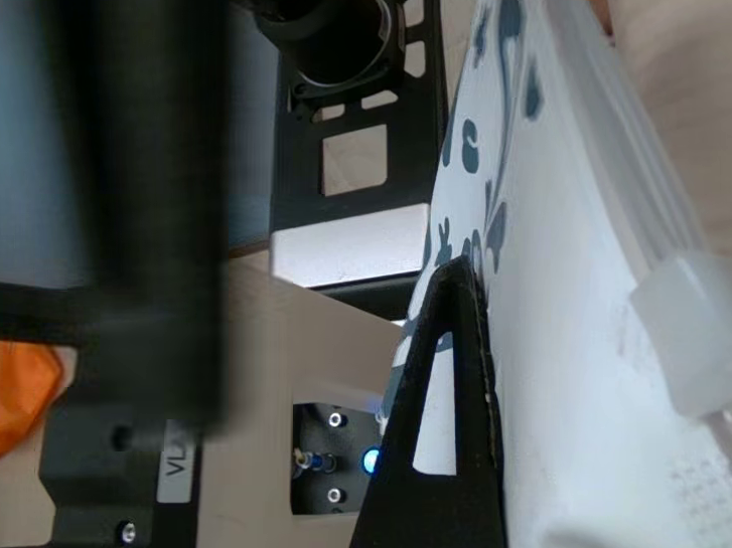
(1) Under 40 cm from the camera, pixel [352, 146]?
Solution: no
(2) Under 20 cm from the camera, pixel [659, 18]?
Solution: no
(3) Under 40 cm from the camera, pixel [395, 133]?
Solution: no
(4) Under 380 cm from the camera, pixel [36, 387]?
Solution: yes
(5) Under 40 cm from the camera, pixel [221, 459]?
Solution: yes
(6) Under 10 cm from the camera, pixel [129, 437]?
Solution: no
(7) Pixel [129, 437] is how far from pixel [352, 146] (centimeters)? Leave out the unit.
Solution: 36.3
